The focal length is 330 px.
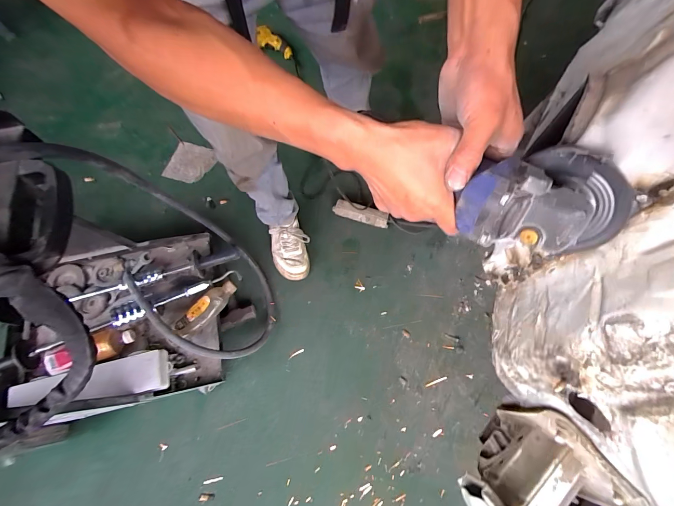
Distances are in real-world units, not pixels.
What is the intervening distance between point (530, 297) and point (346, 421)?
25.40 inches

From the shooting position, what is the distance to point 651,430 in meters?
0.280

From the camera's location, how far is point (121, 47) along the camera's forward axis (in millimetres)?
254

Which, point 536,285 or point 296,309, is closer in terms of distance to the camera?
point 536,285

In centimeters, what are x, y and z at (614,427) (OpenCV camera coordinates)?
(27.3, 17.2, 32.1)

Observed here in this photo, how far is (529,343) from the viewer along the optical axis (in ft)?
1.280

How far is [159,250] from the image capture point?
0.973 m

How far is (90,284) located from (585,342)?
3.773 feet

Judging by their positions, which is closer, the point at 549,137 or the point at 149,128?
the point at 549,137

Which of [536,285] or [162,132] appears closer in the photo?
[536,285]

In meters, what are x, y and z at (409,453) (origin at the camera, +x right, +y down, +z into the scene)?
(0.190, 0.523, 0.851)

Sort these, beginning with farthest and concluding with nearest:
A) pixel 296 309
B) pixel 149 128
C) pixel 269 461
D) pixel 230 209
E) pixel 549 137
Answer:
pixel 149 128
pixel 230 209
pixel 296 309
pixel 269 461
pixel 549 137

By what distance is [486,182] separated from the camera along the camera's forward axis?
27.6 cm

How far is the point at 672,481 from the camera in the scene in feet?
0.955

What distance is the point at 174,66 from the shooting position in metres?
0.270

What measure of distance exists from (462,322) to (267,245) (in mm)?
655

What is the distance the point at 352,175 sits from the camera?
3.743 ft

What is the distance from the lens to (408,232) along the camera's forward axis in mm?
1061

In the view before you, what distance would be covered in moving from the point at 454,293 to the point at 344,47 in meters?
0.743

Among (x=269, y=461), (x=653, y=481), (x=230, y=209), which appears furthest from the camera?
(x=230, y=209)

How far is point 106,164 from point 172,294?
17.23 inches

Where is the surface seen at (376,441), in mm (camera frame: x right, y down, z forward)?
(103, 497, 859)

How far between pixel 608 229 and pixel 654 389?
137mm
